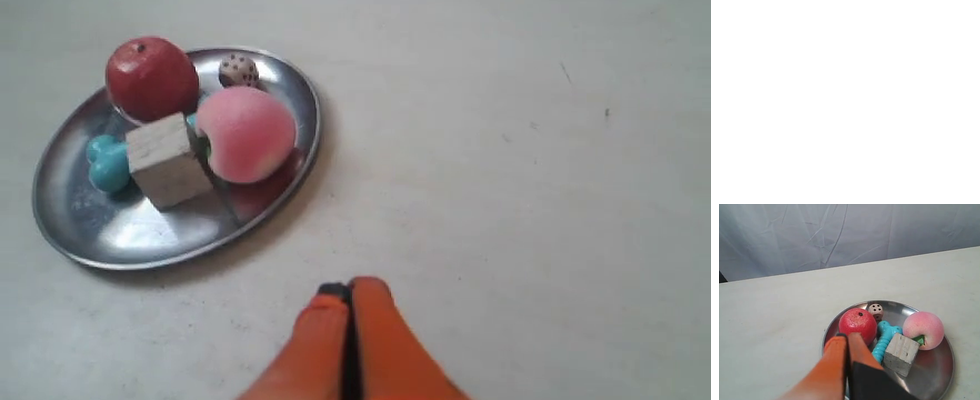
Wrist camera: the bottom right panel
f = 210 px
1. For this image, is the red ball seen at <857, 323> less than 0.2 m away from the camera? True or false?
False
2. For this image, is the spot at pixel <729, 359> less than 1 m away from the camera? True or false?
True
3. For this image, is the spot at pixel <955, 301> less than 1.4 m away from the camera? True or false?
True
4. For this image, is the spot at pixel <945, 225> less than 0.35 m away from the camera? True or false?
False
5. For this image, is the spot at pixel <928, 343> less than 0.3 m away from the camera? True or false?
False
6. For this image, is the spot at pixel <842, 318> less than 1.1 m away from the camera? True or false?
True
